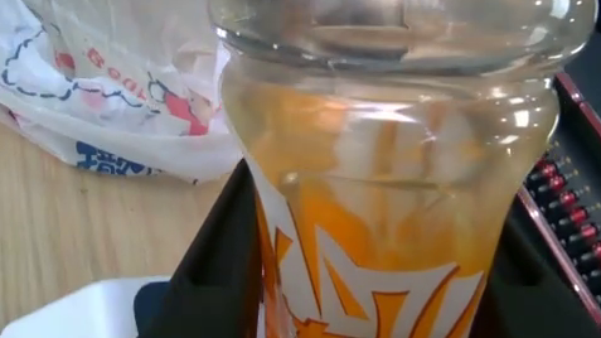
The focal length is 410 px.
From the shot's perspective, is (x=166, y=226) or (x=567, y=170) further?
(x=567, y=170)

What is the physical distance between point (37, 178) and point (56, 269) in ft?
0.17

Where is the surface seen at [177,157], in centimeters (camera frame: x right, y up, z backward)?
(-8.1, 0.8, -27.4)

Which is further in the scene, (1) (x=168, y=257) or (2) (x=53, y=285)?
(1) (x=168, y=257)

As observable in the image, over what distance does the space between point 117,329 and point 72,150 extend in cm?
13.2

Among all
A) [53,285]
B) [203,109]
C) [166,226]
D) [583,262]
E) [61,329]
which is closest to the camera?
[61,329]

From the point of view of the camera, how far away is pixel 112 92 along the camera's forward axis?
232 millimetres

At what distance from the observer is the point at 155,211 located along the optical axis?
0.952ft

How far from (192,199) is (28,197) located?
13.1 centimetres

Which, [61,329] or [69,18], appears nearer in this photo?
[61,329]

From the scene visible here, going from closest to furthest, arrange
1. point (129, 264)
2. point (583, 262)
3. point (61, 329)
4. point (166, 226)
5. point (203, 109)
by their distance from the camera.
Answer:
point (61, 329) → point (129, 264) → point (166, 226) → point (203, 109) → point (583, 262)

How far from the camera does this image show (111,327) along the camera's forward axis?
0.15 metres

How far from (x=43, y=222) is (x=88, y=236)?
0.03m

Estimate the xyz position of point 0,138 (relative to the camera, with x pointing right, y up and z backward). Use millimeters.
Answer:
(-156, 16, -220)

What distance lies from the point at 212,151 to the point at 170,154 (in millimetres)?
35

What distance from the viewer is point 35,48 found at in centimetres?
22.2

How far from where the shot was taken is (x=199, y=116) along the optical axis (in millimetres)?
403

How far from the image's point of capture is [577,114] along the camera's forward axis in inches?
77.56

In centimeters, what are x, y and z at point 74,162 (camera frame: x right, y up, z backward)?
(-13.1, 0.4, -24.5)

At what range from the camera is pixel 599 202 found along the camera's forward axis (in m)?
1.78

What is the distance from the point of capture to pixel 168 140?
0.26 m

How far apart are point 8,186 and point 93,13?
7.84 inches

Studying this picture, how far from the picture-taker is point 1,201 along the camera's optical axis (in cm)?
20.3
